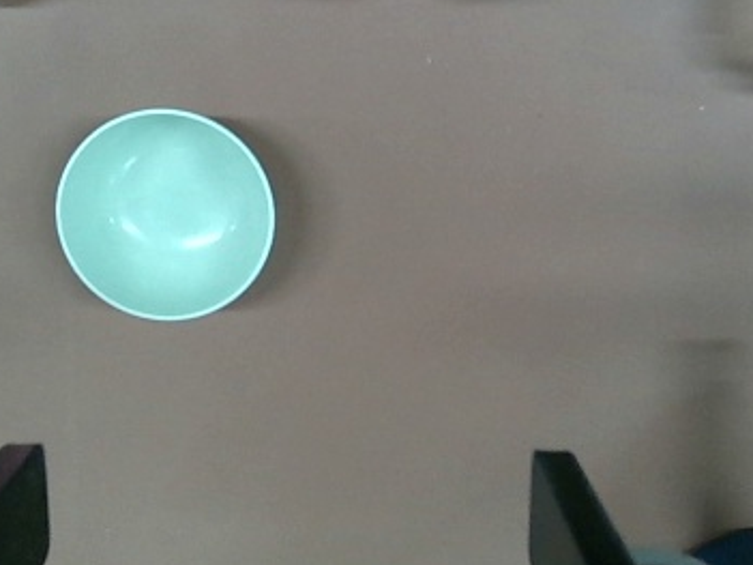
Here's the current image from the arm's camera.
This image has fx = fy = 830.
Is the claim 'the green bowl at pixel <166, 200> is not on the left side of the photo' correct? no
In a left-to-right mirrored copy of this picture, which half holds the green bowl at pixel <166, 200>: left or right? right
